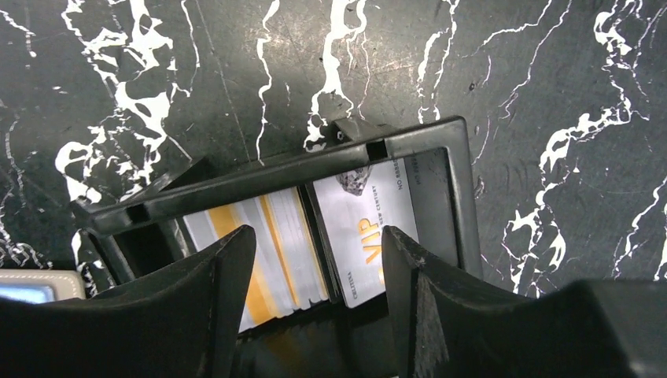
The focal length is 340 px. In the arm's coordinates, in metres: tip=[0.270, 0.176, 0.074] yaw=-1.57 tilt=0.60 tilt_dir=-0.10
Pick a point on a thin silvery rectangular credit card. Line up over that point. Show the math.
Thin silvery rectangular credit card: at (364, 201)
Going straight down, the gripper lands at: (314, 209)
Gap right in the image ~ 0.027 m
Gap up in the image ~ 0.003 m
Image right, in the arm's axes = (cos(yaw), sin(yaw)) = (cos(-1.57), sin(-1.57)) = (0.001, -1.000)
Image up, in the arm's axes = (-sin(yaw), cos(yaw)) = (1.000, 0.001)
Move = gap right * image right + gap up * image up = 0.027 * (0.001, -1.000) + 0.003 * (1.000, 0.001) = (0.003, -0.027) m
Goal = tip + move = (0.270, 0.176) + (0.003, -0.027) = (0.273, 0.149) m
Distance to move = sqrt(0.003**2 + (-0.027)**2) = 0.027 m
Already lined up (within 0.02 m)? 0.027 >= 0.02, so no
